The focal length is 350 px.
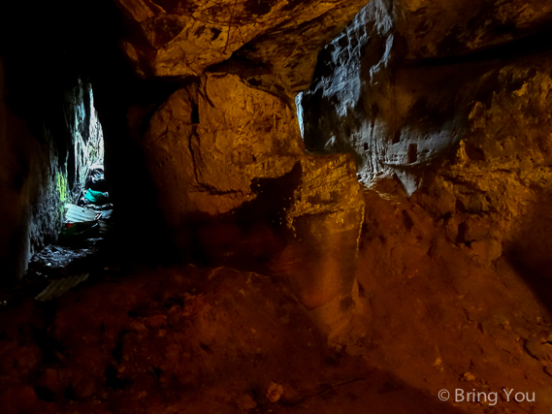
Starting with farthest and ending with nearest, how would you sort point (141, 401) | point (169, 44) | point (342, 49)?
point (342, 49), point (169, 44), point (141, 401)

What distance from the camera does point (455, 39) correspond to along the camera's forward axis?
175 inches

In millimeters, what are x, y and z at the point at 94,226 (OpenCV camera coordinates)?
(-3395, 363, 6579)

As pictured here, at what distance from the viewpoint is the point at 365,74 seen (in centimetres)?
550

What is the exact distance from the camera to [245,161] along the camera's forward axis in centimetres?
347

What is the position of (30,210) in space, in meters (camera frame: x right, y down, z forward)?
(-3.17, 0.05, 4.54)

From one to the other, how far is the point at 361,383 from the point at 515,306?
2.04m

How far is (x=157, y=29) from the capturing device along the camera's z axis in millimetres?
2798

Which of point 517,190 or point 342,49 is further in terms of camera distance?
point 342,49

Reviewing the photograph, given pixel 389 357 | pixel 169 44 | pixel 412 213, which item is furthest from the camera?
pixel 412 213

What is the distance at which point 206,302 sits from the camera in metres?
3.15

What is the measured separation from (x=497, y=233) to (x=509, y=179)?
64 centimetres

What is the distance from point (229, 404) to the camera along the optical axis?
2.61 m

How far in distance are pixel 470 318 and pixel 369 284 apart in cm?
109

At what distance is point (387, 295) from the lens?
3.98 m

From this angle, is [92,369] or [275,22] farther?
[275,22]

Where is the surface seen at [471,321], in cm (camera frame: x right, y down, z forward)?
(209, 122, 374)

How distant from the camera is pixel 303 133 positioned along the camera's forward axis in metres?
7.23

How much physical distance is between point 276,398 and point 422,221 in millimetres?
2895

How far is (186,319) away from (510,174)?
3.82 metres

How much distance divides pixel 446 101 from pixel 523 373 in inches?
125

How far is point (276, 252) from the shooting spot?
3496mm
